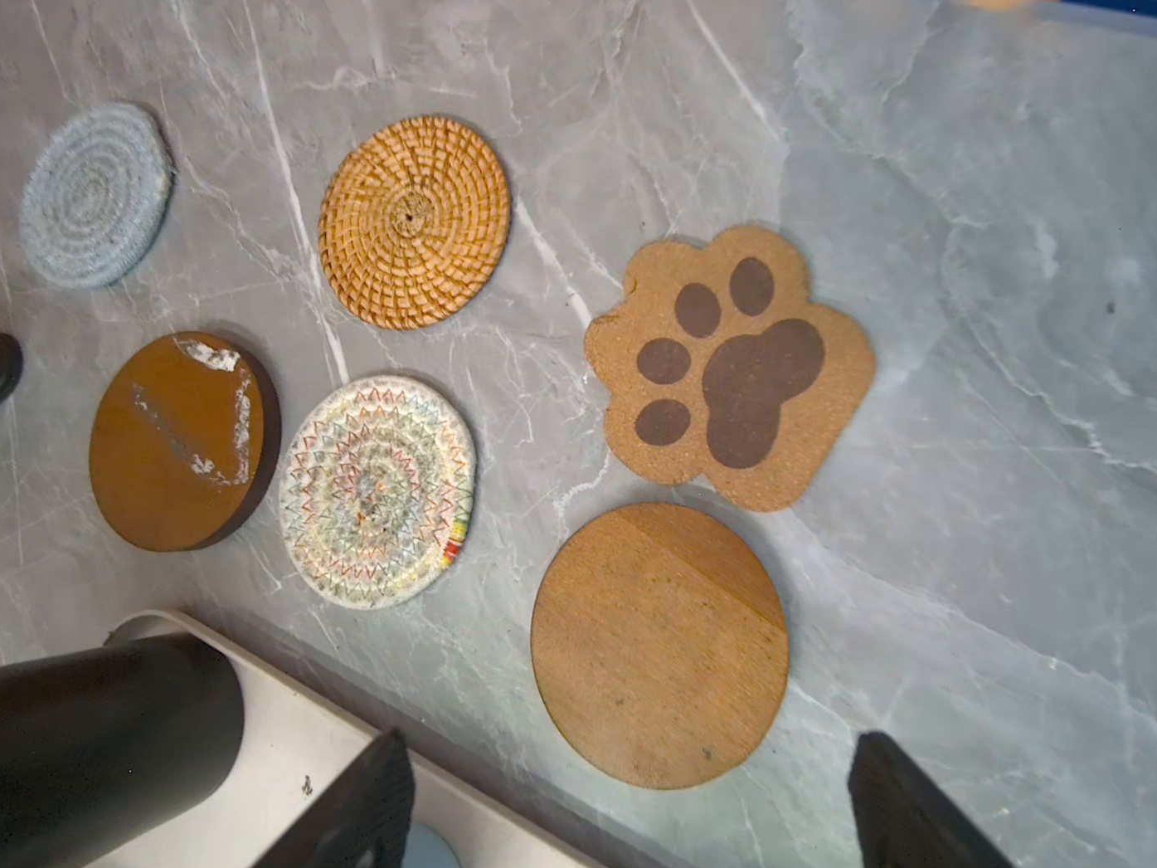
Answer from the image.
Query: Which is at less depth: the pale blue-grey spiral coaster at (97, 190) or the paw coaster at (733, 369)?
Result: The paw coaster.
